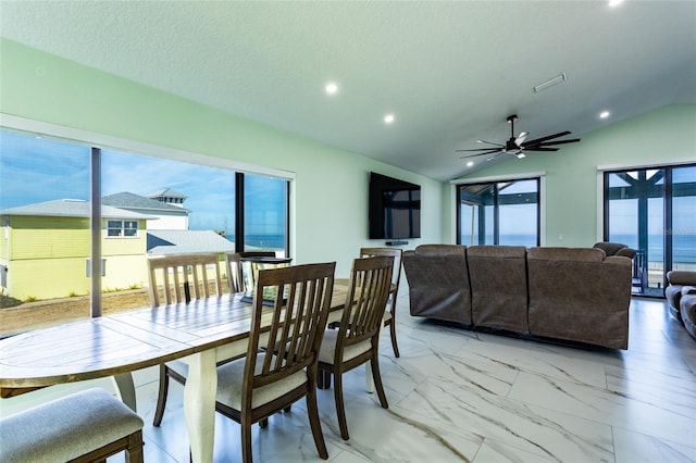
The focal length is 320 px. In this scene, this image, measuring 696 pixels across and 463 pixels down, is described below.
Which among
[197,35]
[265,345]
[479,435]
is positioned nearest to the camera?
[265,345]

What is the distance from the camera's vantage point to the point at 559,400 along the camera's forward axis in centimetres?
227

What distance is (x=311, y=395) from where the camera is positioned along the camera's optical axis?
67.9 inches

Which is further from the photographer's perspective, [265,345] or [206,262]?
[206,262]

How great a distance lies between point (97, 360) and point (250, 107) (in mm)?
2873

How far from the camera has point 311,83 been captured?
3188 millimetres

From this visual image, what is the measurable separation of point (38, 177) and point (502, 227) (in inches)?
320

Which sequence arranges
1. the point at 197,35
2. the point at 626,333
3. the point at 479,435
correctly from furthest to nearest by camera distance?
the point at 626,333 > the point at 197,35 > the point at 479,435

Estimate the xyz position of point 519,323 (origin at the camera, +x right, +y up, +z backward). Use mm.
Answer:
(1809, -971, -3385)

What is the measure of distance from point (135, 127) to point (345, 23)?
1.94 metres

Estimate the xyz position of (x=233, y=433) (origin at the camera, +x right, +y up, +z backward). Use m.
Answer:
(-0.70, -1.23, -1.95)

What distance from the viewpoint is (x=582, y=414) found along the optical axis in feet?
6.86

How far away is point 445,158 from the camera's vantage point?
654cm

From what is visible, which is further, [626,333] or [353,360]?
[626,333]

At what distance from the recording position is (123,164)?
2773mm

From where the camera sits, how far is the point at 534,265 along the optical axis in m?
3.14

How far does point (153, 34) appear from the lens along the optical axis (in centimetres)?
226

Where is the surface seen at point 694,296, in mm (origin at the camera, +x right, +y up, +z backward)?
(3758, -702, -3477)

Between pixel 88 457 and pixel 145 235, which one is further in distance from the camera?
pixel 145 235

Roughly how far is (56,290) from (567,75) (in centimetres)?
575

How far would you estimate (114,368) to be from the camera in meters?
1.10

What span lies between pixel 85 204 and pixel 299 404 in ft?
7.65

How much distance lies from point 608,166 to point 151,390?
809cm
